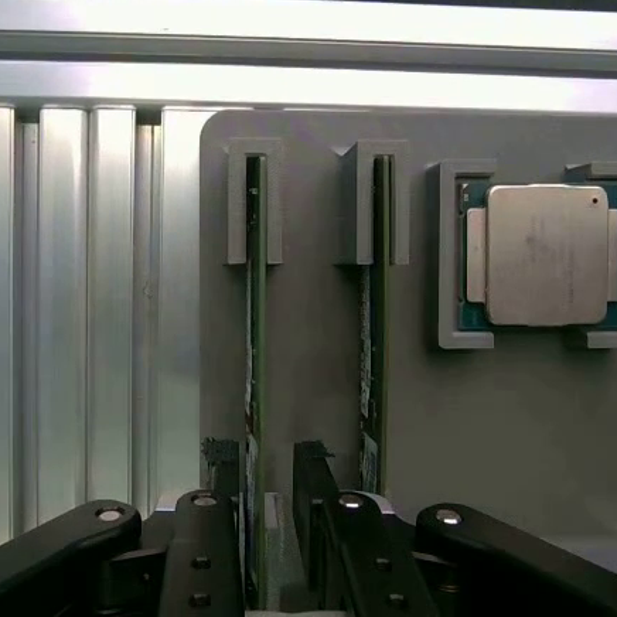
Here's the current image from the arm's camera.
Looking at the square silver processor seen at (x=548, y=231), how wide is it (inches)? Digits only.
1.5

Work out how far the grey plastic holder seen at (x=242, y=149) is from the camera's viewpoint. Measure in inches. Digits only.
6.3

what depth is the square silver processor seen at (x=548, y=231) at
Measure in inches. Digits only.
6.6

